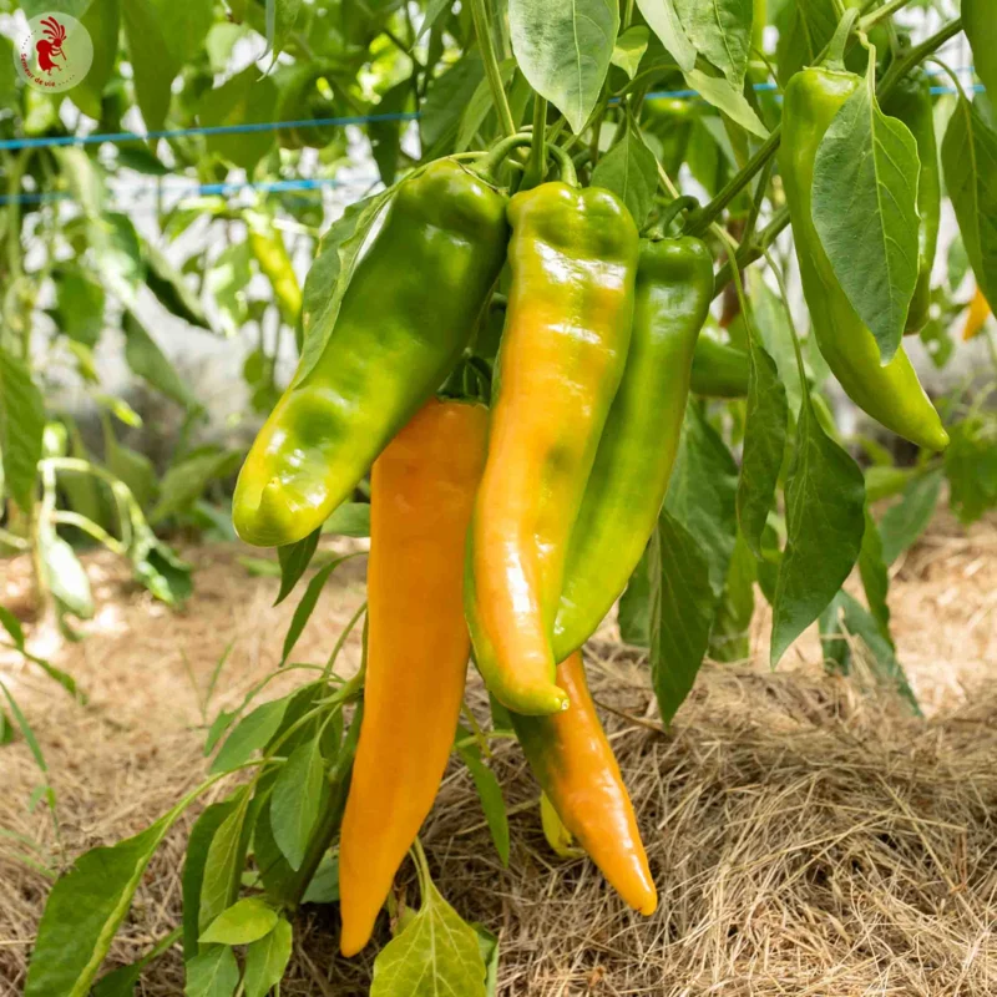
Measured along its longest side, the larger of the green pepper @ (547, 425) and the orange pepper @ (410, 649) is the orange pepper.
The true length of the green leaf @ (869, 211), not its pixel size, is 0.096m.
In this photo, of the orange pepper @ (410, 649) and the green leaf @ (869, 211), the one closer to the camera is the green leaf.
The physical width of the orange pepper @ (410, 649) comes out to 0.035m.
